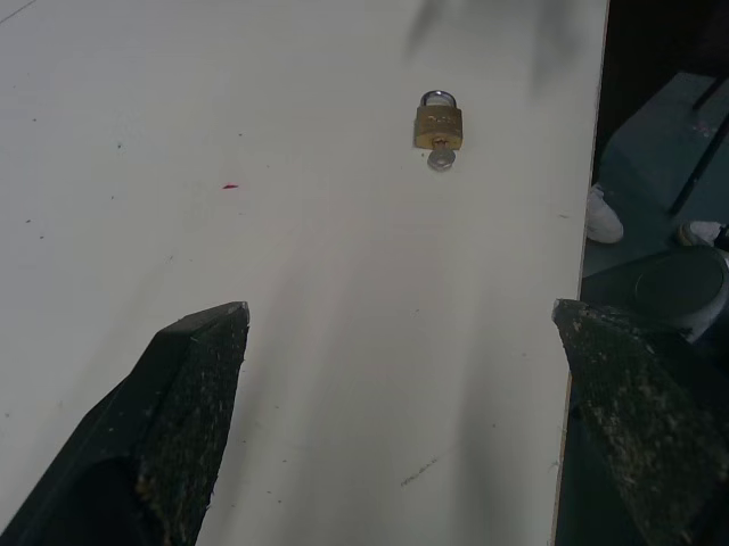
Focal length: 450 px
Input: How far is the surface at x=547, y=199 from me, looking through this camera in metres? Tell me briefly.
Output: Roughly 0.214m.
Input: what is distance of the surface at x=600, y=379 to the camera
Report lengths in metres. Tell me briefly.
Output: Somewhere near 0.083m.
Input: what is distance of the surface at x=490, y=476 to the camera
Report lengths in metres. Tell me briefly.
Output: Looks like 0.148m.
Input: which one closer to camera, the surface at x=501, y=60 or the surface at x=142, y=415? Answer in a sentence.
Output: The nearer one is the surface at x=142, y=415.
